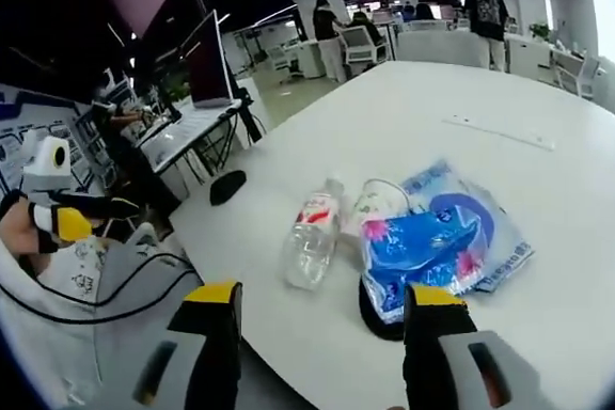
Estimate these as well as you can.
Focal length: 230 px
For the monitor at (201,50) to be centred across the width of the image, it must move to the right.
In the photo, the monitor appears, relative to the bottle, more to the left.
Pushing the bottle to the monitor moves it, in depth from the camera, farther
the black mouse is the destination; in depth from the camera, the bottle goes farther
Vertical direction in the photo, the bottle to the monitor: up.
